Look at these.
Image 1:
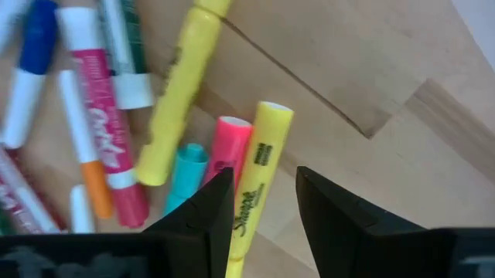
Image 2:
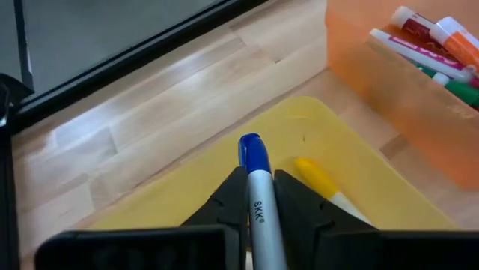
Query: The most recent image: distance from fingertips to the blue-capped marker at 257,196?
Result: Measured at the fingertips, my distance to the blue-capped marker at 257,196 is 0.7 inches.
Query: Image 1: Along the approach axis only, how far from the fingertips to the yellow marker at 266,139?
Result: The along-axis distance from the fingertips to the yellow marker at 266,139 works out to 1.0 inches.
